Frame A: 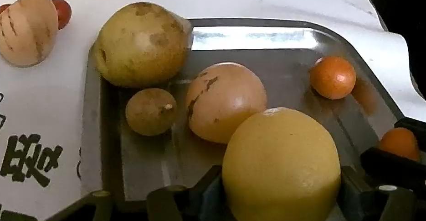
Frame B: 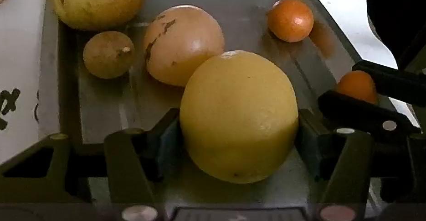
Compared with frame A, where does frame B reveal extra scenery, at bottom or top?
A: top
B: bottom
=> B
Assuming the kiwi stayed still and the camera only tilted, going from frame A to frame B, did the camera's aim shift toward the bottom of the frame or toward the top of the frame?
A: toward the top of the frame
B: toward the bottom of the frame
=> B
